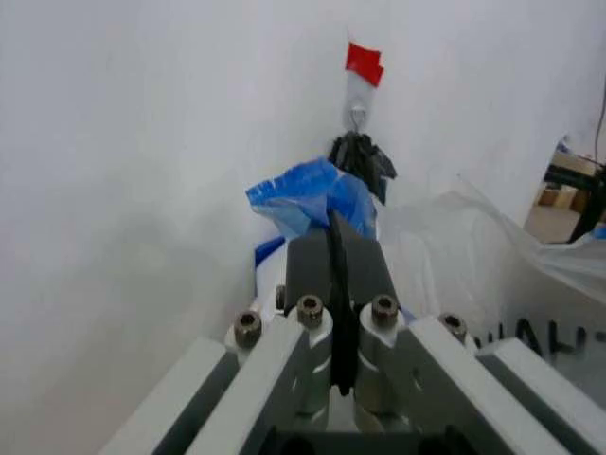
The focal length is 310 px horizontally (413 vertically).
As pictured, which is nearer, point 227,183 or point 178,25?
point 178,25

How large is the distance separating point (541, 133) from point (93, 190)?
74.5cm

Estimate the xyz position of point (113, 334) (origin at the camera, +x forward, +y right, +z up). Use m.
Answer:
(0.373, -0.230, -0.095)

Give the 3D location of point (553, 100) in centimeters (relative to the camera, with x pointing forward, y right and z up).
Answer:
(56.8, 47.9, 18.4)

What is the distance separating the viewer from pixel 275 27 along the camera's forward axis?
1.098 ft

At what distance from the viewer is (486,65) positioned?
475 mm

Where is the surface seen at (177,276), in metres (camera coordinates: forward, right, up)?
(0.383, -0.154, -0.043)

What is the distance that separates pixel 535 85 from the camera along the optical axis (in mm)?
534

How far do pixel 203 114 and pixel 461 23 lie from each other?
37.4cm

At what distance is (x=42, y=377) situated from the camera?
35.5 cm

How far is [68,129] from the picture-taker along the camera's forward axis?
28.9 centimetres

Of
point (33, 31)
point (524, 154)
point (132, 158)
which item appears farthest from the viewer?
point (524, 154)

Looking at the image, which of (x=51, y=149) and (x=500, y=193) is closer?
(x=51, y=149)

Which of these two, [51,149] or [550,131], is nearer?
[51,149]

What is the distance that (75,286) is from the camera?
33.8 cm

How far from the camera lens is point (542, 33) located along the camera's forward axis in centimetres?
49.9

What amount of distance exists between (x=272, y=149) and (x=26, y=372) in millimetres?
343

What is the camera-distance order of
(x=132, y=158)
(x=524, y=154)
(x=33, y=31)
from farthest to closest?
(x=524, y=154)
(x=132, y=158)
(x=33, y=31)

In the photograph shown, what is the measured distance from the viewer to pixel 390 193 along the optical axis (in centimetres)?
48.8

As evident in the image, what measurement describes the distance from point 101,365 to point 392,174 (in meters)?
0.42

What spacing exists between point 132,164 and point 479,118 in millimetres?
522

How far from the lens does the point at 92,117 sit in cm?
29.3

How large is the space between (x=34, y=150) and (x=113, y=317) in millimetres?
160
